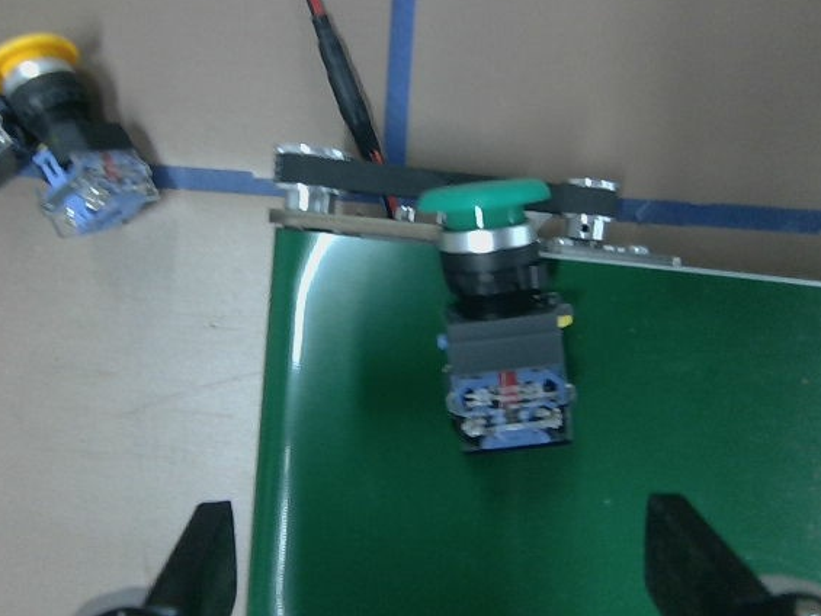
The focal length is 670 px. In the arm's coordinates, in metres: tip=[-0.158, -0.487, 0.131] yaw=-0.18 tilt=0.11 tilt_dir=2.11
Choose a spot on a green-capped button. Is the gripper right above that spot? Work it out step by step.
Green-capped button: pixel (483, 204)
Spot straight below the gripper: (434, 437)
Error right in the image: about 0.016 m
Error up in the image: about 0.076 m
Image right, in the arm's axes = (cos(yaw), sin(yaw)) = (cos(-0.18), sin(-0.18)) = (0.984, -0.179)
Image up, in the arm's axes = (-sin(yaw), cos(yaw)) = (0.179, 0.984)
Move = error right * image right + error up * image up = 0.016 * (0.984, -0.179) + 0.076 * (0.179, 0.984) = (0.029, 0.072) m
Goal = tip + move = (-0.158, -0.487) + (0.029, 0.072) = (-0.129, -0.415) m
Distance to move = sqrt(0.029^2 + 0.072^2) = 0.078 m
Lined up (within 0.02 m)? 0.078 >= 0.02, so no
